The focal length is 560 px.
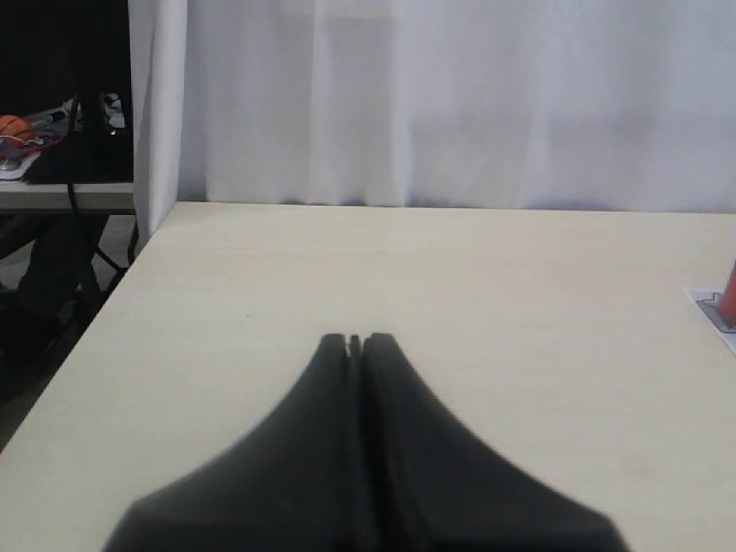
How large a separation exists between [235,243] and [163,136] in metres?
0.151

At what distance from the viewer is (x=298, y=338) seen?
1.521ft

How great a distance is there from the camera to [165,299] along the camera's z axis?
52.1 cm

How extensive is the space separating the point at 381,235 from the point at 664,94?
0.343 meters

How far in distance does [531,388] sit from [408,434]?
1.175ft

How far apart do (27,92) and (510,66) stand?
2.463ft

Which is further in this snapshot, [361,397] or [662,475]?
[662,475]

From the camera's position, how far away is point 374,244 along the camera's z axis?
0.608m

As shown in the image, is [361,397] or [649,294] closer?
[361,397]

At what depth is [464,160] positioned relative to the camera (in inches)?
26.28

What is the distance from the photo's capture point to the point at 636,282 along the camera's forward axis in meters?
0.538

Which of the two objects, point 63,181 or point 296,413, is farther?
point 63,181

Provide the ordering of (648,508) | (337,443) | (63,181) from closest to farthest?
(337,443)
(648,508)
(63,181)

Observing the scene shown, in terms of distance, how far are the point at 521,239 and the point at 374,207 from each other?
0.592 ft

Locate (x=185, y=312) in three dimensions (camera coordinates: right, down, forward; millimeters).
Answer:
(-159, 55, 502)

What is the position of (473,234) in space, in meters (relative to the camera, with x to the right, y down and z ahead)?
(0.119, -0.018, 0.628)

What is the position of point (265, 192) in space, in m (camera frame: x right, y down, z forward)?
(-0.125, -0.072, 0.699)

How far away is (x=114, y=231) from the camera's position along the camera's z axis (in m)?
0.803

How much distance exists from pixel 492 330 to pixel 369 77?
31.8cm

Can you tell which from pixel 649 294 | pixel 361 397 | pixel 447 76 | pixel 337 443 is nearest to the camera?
pixel 337 443

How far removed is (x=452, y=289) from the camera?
529 mm

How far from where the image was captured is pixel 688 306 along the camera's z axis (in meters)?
0.501

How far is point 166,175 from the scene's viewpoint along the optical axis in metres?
0.659
